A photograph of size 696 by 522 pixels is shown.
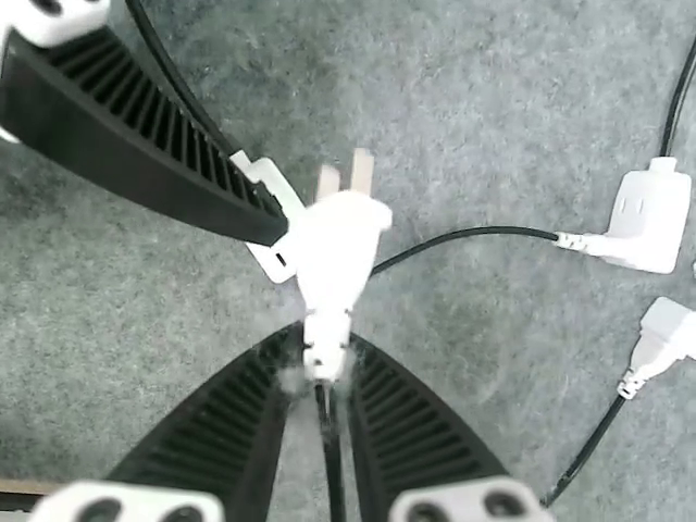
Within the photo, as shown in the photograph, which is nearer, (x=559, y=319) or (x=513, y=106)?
(x=513, y=106)

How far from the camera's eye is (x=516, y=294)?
10.27 inches

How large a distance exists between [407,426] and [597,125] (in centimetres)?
21.7

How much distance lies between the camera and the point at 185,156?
111 mm

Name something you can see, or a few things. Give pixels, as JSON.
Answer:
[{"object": "white two-prong plug", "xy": [338, 234]}]

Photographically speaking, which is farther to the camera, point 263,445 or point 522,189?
point 522,189

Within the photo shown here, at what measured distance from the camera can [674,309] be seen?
0.265 meters

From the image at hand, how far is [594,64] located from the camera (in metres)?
0.244

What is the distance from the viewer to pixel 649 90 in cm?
25.3

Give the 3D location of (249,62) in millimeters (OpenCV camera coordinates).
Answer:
(-48, -87, 215)

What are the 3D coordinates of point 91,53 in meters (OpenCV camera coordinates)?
(-0.057, -0.045, 0.106)

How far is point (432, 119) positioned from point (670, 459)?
10.19 inches

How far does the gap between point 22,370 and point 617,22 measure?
1.071 feet

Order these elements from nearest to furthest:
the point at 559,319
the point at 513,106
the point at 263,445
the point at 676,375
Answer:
the point at 263,445 < the point at 513,106 < the point at 559,319 < the point at 676,375

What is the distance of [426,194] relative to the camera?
241mm

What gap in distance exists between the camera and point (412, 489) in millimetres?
82

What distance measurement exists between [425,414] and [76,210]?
0.611ft

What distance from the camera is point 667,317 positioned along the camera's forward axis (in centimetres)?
26.7
